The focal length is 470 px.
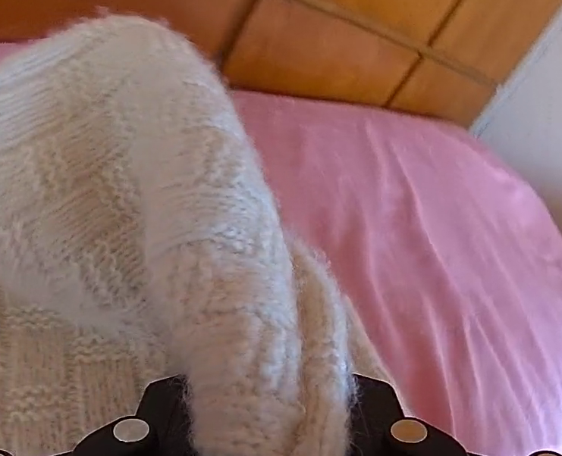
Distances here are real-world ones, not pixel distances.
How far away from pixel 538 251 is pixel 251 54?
571 mm

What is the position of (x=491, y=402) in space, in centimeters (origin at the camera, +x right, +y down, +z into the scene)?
(19.0, 15.7, 37.0)

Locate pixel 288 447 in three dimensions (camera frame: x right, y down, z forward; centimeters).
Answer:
(0.1, 3.8, 7.6)

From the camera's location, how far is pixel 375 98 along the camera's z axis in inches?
33.50

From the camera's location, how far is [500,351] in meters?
0.439

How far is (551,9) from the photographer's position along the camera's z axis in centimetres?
87.3

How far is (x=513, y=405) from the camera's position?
15.09 inches

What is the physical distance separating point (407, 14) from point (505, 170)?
414mm

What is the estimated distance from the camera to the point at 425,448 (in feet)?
0.240

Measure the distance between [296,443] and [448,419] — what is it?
11.91 inches

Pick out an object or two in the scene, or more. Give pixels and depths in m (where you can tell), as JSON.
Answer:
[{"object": "pink bedcover", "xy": [461, 254], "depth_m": 0.555}, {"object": "cream knitted sweater", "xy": [89, 208]}]

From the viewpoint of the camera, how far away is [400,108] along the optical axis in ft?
2.984

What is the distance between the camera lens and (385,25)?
0.703 meters

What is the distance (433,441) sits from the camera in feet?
0.246

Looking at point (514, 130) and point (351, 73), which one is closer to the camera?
point (351, 73)

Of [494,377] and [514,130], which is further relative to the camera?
[514,130]

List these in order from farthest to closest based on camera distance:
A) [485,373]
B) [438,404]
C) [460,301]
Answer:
[460,301], [485,373], [438,404]

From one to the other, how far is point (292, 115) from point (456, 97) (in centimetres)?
57.3
